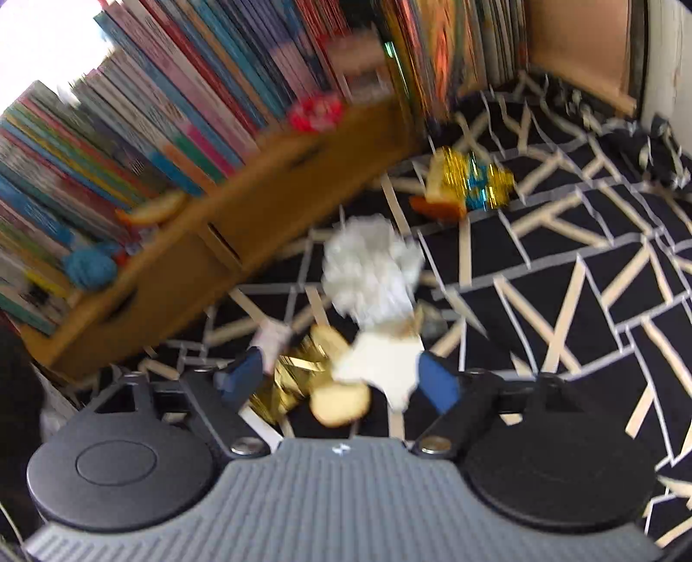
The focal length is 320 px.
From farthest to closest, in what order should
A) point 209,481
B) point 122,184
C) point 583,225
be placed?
point 122,184 → point 583,225 → point 209,481

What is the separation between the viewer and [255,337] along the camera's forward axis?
0.853 feet

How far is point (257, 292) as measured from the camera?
28.6 cm

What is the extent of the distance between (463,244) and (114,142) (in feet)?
1.070

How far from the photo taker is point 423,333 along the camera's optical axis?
219mm

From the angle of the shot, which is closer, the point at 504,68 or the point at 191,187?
the point at 191,187

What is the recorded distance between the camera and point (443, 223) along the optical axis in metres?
0.270

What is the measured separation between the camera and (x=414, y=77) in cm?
27.2

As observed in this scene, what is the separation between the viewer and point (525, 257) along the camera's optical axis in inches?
8.84

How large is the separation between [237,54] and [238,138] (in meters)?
0.081

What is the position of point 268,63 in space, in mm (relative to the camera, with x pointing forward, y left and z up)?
(246, 70, 200)

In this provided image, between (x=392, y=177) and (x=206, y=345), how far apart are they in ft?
0.789

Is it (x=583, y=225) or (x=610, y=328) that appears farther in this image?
(x=583, y=225)

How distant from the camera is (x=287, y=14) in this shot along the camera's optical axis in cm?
22.4

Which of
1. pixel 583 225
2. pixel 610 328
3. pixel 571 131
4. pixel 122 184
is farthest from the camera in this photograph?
pixel 571 131

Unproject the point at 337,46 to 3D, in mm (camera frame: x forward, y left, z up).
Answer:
(244, 6, 215)

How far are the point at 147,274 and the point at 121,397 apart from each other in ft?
0.721

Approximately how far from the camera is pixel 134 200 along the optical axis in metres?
0.265

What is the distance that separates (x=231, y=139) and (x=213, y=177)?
0.125 feet

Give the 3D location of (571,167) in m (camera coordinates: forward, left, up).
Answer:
(0.260, -0.238, 0.116)

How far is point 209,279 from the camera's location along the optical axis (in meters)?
0.294

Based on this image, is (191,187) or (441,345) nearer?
(441,345)

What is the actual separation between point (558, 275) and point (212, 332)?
295 mm
